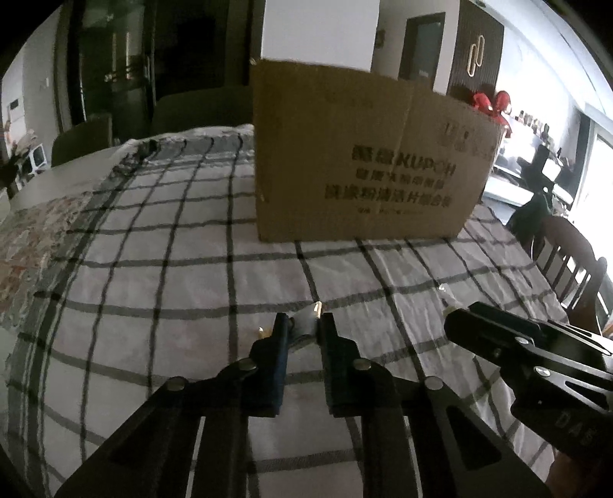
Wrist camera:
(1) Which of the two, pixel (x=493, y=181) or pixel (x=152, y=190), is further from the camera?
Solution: pixel (x=493, y=181)
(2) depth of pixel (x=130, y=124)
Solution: approx. 1056 mm
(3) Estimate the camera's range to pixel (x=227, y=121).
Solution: approx. 525 mm
